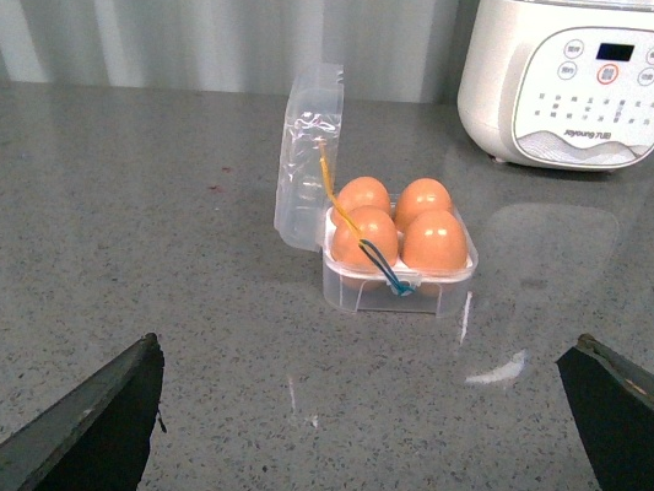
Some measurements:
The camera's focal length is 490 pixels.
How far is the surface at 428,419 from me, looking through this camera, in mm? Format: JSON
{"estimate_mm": 253}
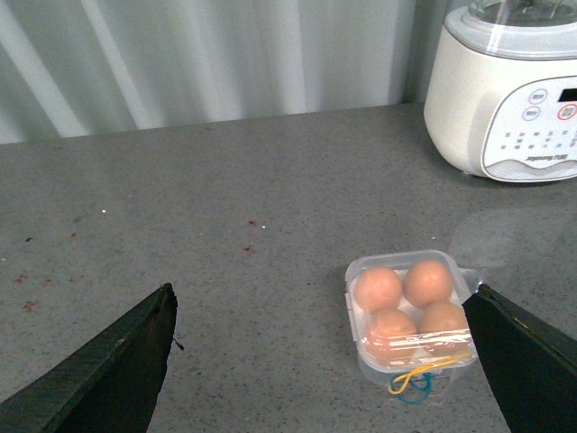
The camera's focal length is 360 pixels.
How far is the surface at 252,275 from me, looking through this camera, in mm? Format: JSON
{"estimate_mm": 409}
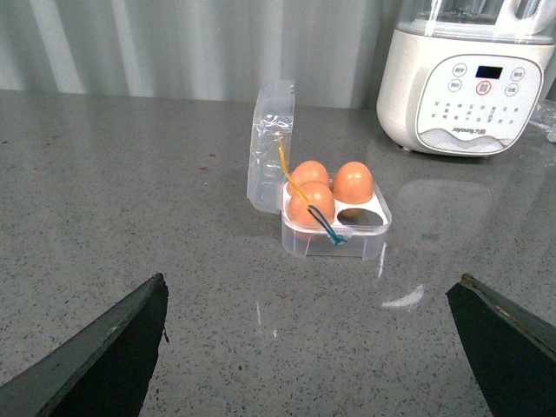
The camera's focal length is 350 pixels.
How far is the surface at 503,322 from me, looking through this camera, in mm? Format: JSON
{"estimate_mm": 80}
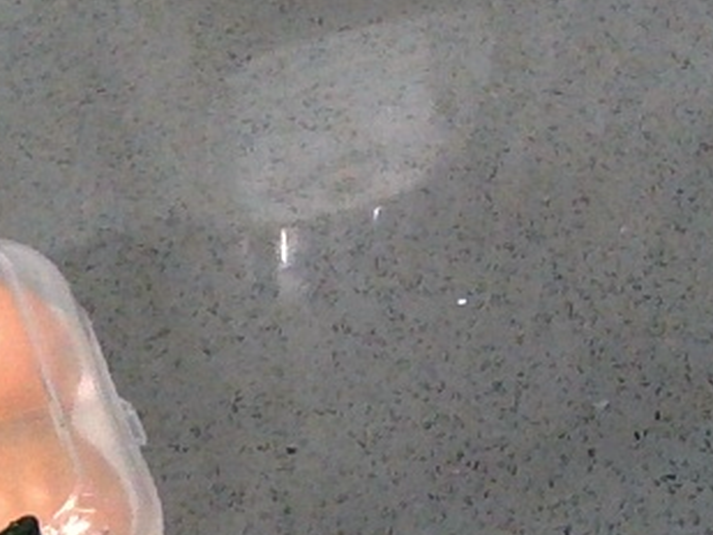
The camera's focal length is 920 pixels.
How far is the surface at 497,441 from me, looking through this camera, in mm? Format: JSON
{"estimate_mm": 277}
